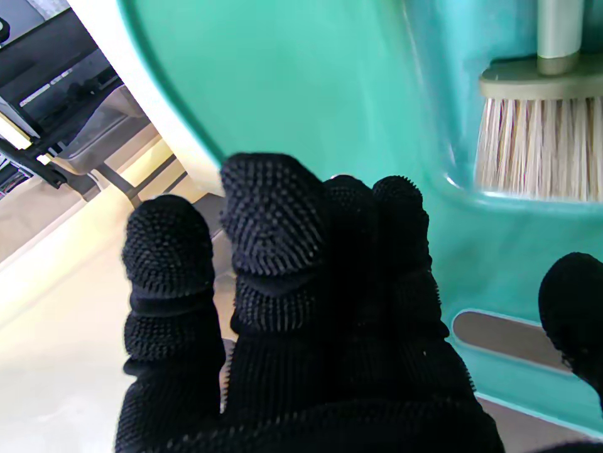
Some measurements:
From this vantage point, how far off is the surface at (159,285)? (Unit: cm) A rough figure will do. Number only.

8

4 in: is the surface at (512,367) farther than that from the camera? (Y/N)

Y

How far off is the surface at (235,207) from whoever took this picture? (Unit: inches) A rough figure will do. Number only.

2

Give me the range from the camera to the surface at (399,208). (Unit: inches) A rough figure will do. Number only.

3

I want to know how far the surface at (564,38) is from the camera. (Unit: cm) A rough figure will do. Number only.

16

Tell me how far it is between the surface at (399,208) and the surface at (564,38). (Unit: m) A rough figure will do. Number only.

0.15

